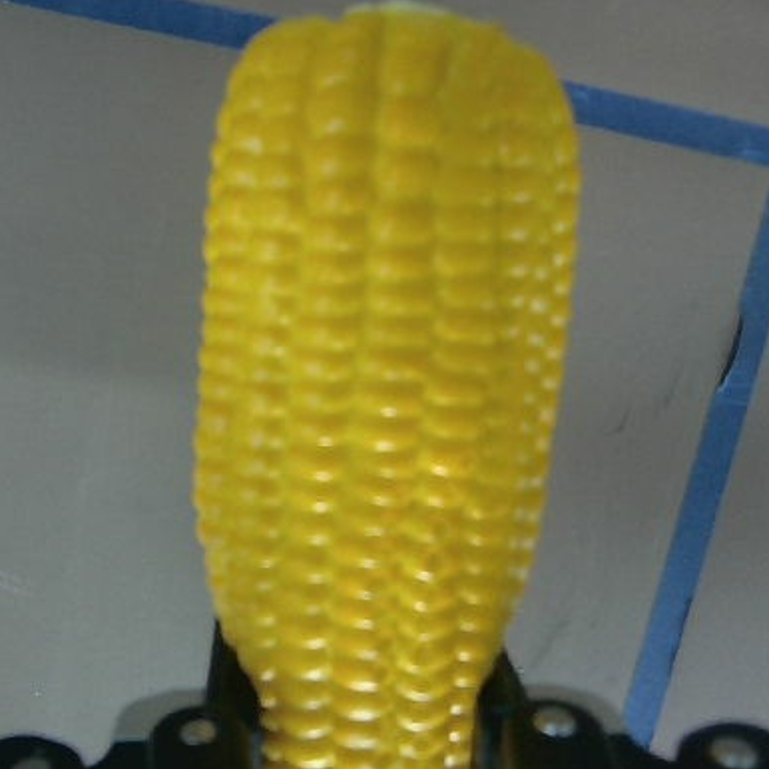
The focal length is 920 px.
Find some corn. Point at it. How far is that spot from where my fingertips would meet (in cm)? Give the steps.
Where the fingertips would meet: at (345, 648), depth ~ 16.0 cm
Corn: at (395, 194), depth ~ 10.9 cm
Ahead = object depth - fingertip depth = 10.9 - 16.0 = -5.1 cm
Right of the fingertips ~ 0.2 cm
Down from the fingertips ~ -7.3 cm
Straight-line distance = sqrt(ahead**2 + right**2 + down**2) = sqrt((-5.1)**2 + 0.2**2 + (-7.3)**2) = 8.9 cm
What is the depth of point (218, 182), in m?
0.120
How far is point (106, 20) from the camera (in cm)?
23.8
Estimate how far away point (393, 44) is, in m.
0.111
